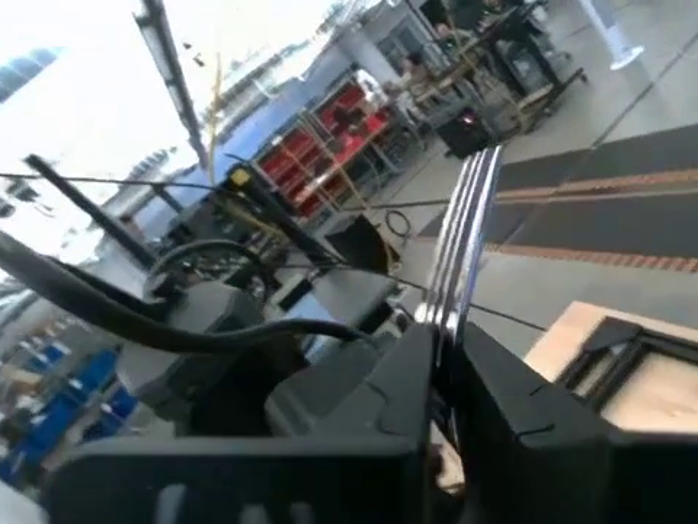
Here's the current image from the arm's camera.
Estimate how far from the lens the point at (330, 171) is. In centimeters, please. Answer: 462.8 centimeters or so.
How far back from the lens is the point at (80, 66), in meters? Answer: It's 3.370 meters away.
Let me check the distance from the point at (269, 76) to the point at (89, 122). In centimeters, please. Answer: Around 159.9 centimeters.
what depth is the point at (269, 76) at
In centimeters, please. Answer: 440.0 centimeters.
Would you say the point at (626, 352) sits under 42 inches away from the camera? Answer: Yes
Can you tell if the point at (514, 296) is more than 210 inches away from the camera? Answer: No
